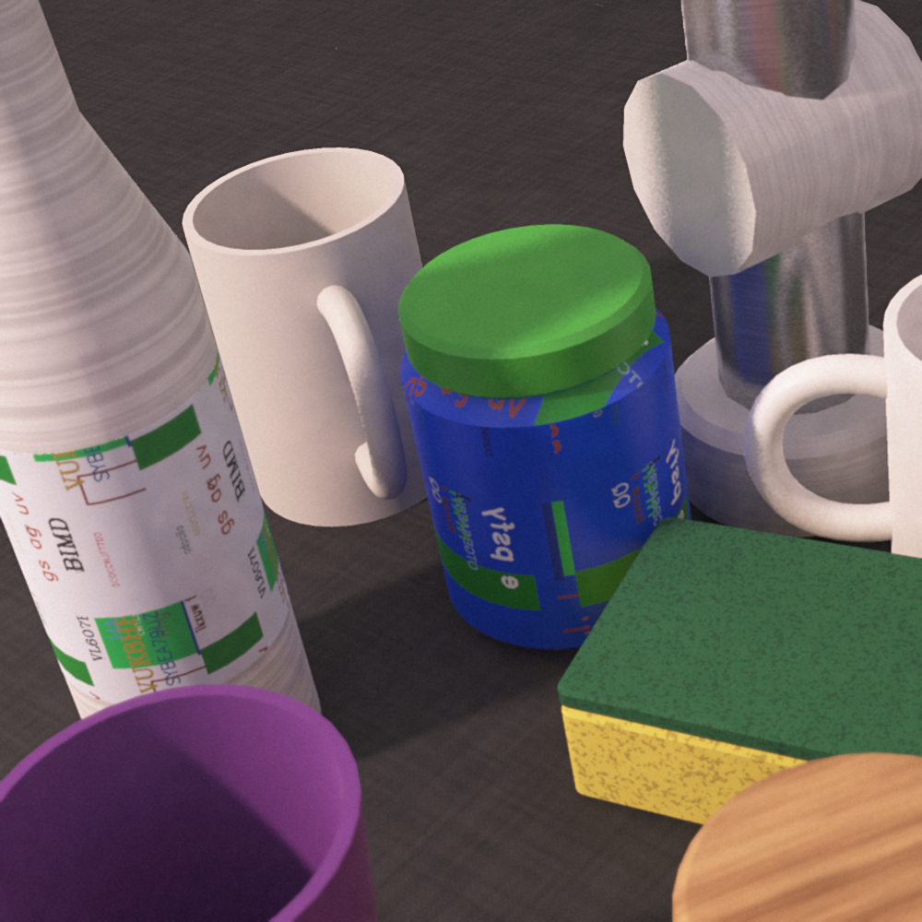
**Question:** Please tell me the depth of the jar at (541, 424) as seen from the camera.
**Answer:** Around 428 millimeters

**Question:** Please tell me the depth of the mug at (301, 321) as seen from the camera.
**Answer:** Around 499 millimeters

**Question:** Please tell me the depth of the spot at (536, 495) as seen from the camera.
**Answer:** Around 440 millimeters

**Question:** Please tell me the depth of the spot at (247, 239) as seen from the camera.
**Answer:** Around 545 millimeters

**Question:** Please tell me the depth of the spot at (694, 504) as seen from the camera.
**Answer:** Around 513 millimeters

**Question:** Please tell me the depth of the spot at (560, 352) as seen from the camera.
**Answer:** Around 421 millimeters

